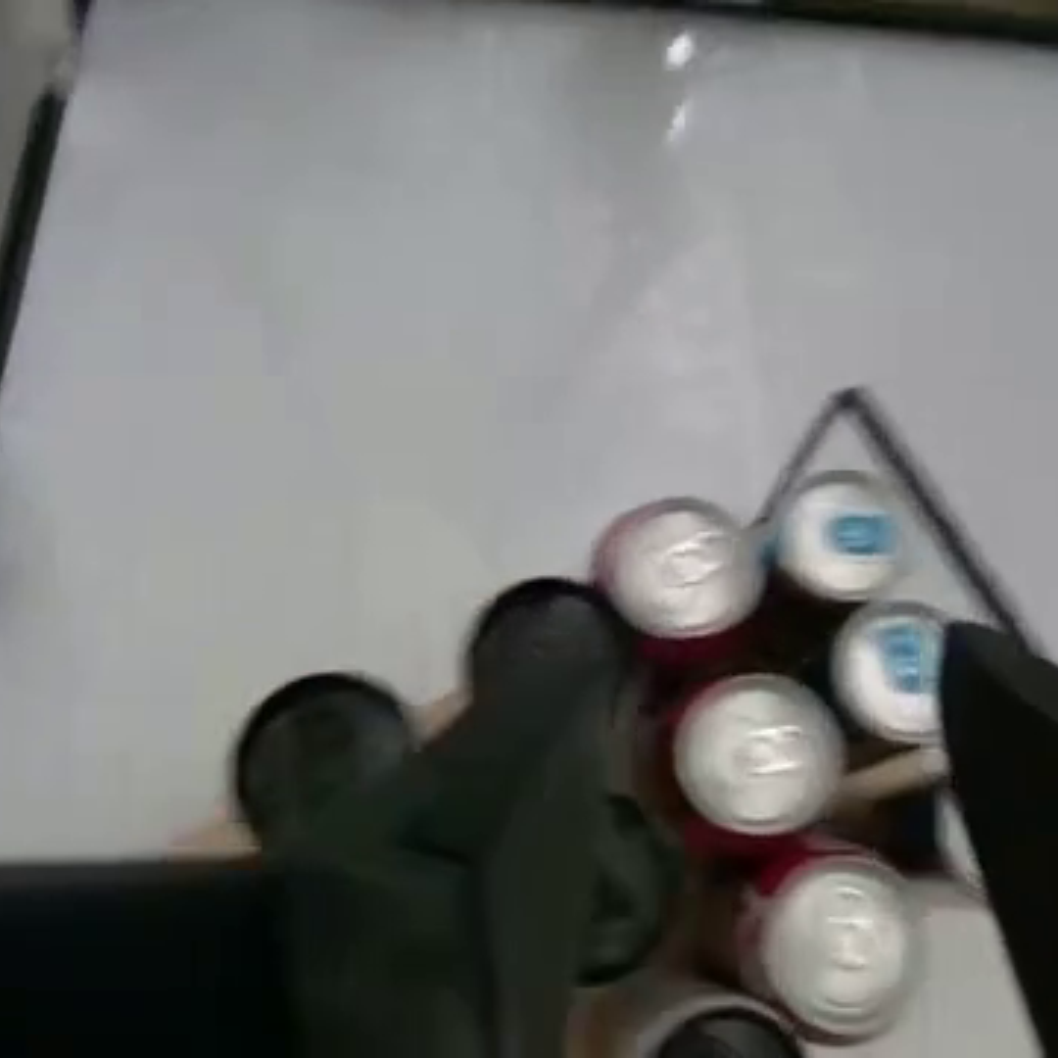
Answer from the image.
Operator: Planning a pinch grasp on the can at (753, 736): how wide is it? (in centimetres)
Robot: 6.1 cm
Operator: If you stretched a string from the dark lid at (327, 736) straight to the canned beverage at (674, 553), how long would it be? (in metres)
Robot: 0.135 m
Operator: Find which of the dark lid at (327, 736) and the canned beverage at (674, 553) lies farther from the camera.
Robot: The canned beverage
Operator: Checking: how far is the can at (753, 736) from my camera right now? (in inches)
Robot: 13.2 in
